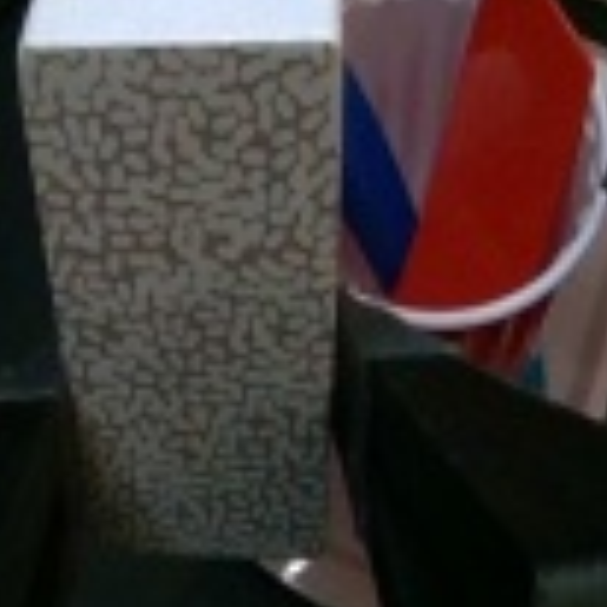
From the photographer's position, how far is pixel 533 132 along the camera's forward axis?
27.2cm

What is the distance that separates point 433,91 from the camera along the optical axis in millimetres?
306

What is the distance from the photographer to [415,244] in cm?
29.3

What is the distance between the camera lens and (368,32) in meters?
0.291

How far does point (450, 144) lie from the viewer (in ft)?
0.938

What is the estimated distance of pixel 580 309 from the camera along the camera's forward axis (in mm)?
362

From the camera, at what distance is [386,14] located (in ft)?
0.952
